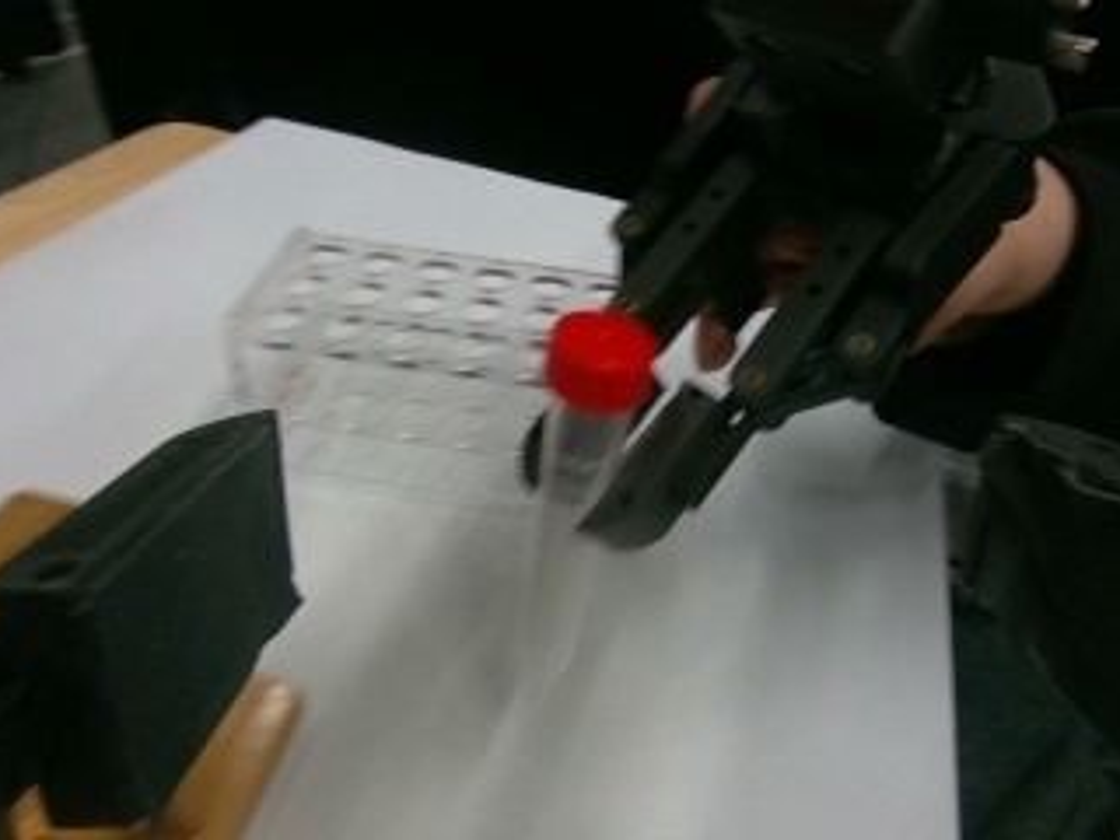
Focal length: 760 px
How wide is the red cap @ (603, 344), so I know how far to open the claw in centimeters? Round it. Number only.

2

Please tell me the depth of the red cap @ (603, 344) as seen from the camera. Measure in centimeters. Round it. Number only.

14

